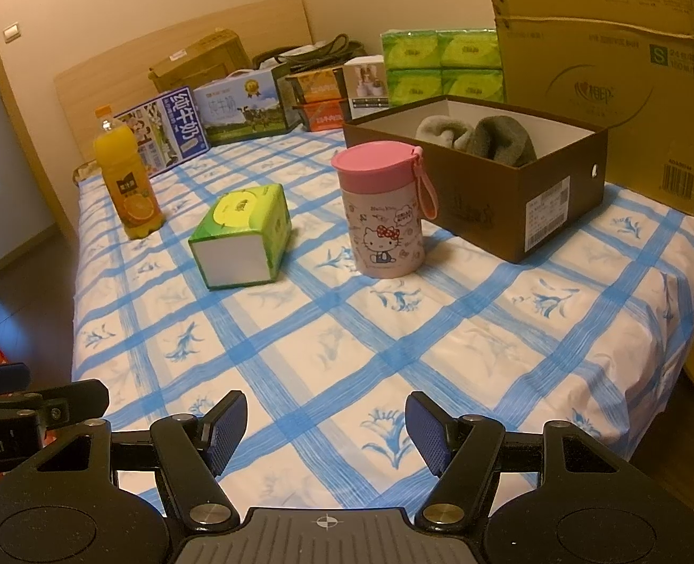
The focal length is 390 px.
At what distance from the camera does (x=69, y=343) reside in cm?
144.4

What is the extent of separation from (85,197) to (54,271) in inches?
52.87

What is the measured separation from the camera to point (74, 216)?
5.457 feet

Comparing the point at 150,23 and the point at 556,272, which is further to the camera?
the point at 150,23

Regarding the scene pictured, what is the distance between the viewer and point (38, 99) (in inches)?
52.19

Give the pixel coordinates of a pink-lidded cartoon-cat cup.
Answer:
(383, 210)

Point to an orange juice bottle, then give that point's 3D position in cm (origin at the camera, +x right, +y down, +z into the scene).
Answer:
[128, 181], at (-41.3, -19.9, 66.3)

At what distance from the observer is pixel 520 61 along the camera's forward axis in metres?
0.595

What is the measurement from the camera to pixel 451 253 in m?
0.482

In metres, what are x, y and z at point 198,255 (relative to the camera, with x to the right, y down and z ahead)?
(-0.188, -0.035, 0.480)

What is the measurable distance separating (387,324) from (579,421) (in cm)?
21.2

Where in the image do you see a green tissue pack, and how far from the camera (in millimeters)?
(242, 237), 460 millimeters

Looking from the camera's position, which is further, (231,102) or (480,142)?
(231,102)

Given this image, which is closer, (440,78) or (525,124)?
(525,124)

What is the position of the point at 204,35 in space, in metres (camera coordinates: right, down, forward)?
(-0.681, -1.233, 1.612)

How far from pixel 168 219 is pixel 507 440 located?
80.6cm

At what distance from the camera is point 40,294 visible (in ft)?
6.118

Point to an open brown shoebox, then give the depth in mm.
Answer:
[514,191], 387 mm

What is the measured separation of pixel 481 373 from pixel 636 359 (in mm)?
162

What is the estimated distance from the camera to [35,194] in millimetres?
2232

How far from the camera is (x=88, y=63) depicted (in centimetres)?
136.2

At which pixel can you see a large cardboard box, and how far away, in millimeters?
(610,74), 457 millimeters
